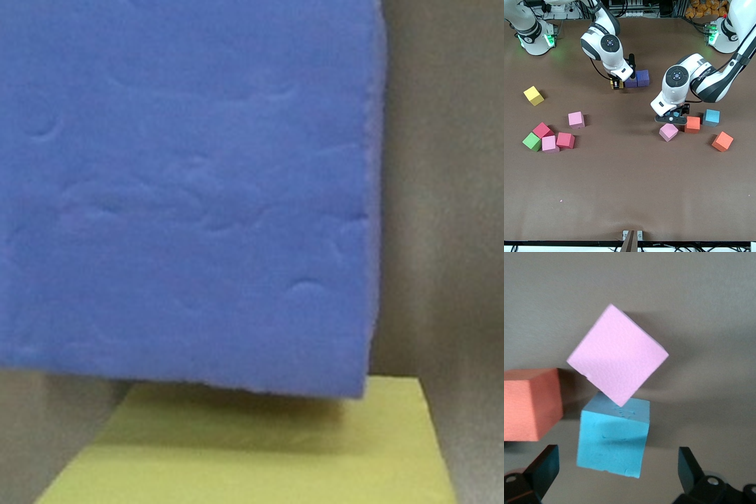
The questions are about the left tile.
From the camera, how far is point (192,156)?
about 0.112 metres
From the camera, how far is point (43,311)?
about 0.120 metres
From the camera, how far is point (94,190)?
about 0.116 metres
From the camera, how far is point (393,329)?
about 0.168 metres
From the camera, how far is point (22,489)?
about 0.192 metres
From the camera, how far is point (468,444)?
about 0.167 metres
